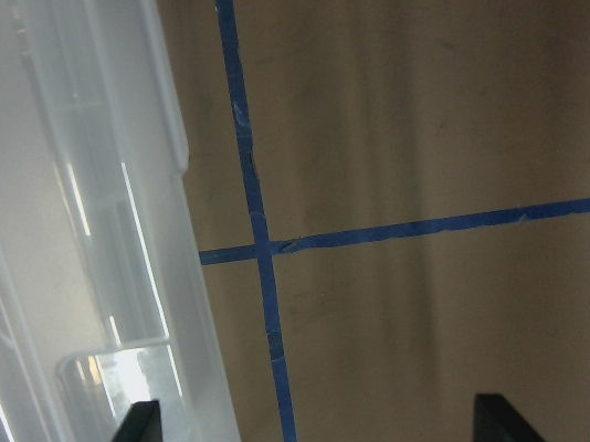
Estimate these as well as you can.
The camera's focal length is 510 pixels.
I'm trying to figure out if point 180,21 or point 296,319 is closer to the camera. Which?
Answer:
Point 180,21
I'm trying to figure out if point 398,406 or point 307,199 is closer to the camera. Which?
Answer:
Point 307,199
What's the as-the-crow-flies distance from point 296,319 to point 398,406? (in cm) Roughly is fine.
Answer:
About 11 cm
